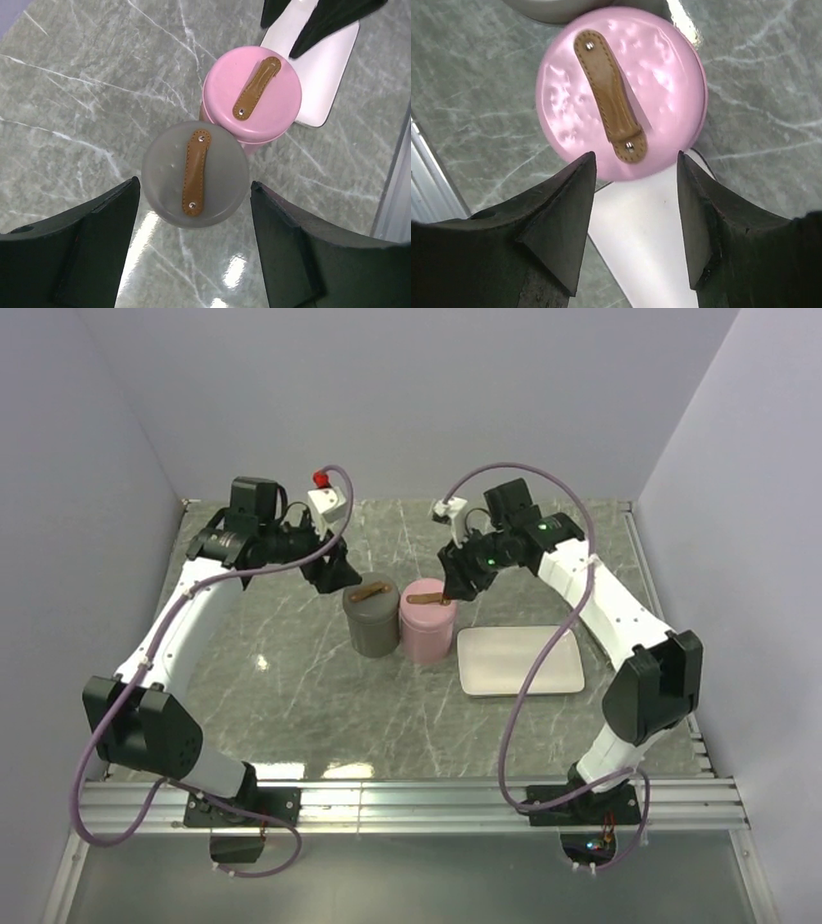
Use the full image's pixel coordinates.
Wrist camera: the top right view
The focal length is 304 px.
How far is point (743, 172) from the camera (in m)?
0.332
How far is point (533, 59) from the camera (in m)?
0.357
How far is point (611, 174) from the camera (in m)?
0.184
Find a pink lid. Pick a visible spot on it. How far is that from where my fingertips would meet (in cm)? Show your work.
Where the fingertips would meet: pixel (634, 160), depth ≈ 14.9 cm
Pink lid: pixel (620, 89), depth ≈ 17.3 cm
Ahead = object depth - fingertip depth = 17.3 - 14.9 = 2.4 cm
Right of the fingertips ≈ -0.9 cm
Down from the fingertips ≈ -3.7 cm
Straight-line distance = √(ahead² + right² + down²) = √(2.4² + (-0.9)² + (-3.7)²) = 4.5 cm
